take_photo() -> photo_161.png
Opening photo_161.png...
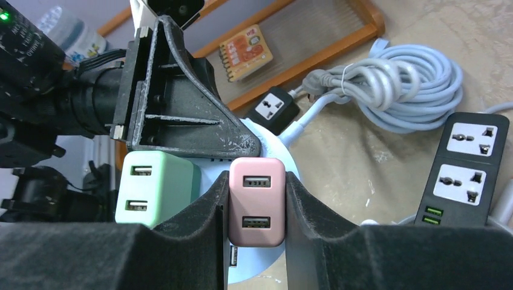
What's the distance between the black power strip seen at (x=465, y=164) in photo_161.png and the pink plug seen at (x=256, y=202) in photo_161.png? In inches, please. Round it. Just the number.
9

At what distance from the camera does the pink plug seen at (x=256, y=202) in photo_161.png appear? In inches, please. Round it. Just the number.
4

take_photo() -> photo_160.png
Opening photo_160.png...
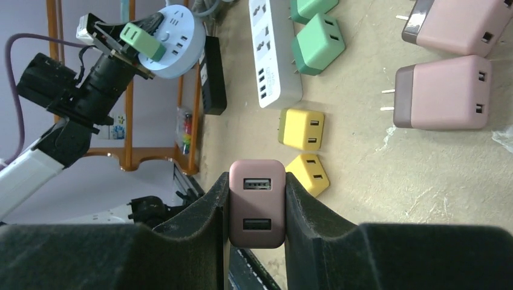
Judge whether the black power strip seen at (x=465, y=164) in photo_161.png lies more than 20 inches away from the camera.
No

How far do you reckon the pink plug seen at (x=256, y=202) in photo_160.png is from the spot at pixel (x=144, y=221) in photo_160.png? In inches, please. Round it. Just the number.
20

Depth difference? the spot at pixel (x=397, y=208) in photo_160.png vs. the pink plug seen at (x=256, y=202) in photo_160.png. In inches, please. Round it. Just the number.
3

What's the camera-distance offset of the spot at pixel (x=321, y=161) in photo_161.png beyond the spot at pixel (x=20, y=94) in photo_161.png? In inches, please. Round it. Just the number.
6

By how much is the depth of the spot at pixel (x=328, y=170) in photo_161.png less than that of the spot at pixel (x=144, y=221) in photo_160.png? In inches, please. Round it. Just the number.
8

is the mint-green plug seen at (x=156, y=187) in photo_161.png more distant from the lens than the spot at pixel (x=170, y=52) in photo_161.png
No

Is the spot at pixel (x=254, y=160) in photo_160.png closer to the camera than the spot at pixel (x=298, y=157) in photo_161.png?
Yes

